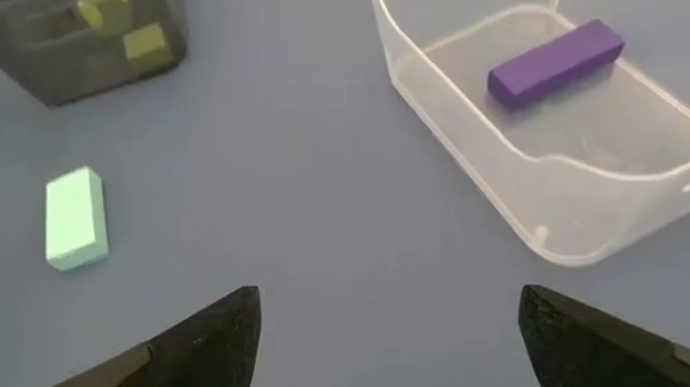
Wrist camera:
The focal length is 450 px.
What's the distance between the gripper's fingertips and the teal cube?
approximately 0.236 m
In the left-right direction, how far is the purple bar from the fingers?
right: 0.112 m
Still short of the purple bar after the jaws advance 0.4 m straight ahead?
no
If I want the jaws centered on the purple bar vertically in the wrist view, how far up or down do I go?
up: 0.053 m
